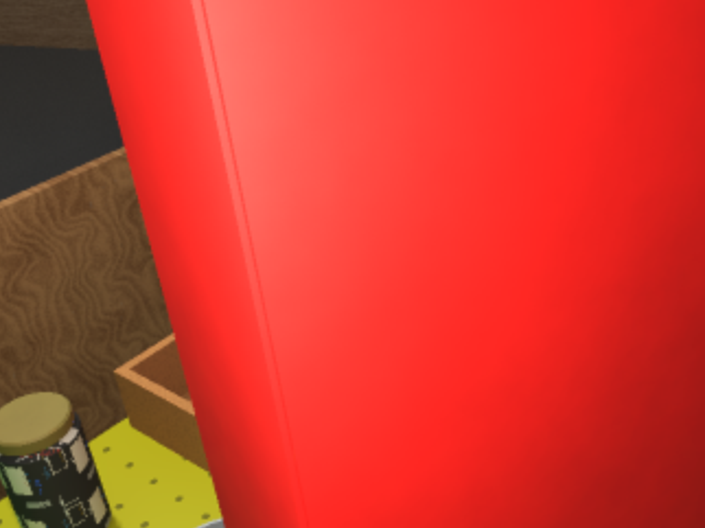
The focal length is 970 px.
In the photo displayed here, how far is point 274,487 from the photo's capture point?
49.5 centimetres

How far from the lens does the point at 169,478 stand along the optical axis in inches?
39.18

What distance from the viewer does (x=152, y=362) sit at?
1.057 meters

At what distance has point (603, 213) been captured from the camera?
19.13 inches

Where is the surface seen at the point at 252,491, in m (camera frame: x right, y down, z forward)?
(-0.054, 0.126, 0.547)

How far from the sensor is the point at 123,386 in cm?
103.7

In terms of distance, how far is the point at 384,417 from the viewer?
468mm

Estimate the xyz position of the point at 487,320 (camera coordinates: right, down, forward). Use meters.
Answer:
(0.067, 0.028, 0.476)

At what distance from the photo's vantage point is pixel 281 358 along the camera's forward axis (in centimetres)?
42.3

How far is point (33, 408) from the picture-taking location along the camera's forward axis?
89.1 cm
